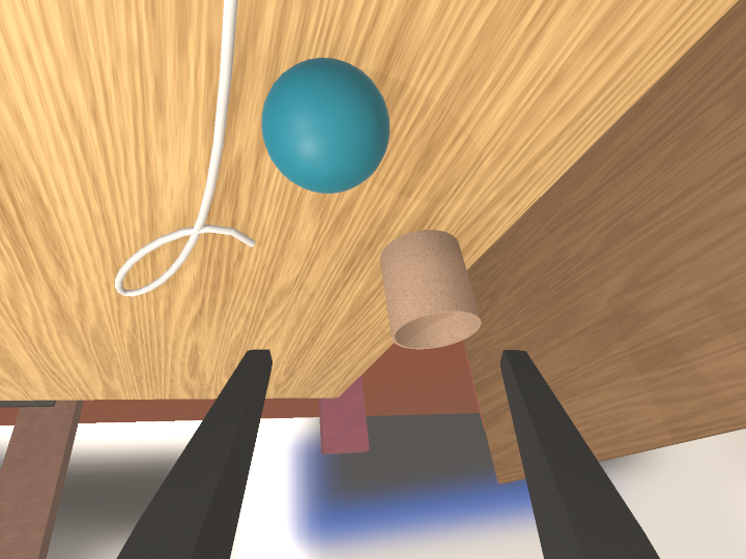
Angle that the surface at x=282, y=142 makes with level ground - 49°
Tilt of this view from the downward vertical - 59°
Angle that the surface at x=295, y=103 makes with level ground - 64°
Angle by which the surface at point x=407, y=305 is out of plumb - 0°
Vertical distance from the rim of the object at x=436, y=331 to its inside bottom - 7.6 centimeters
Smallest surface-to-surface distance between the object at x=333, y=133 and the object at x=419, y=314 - 12.1 centimeters
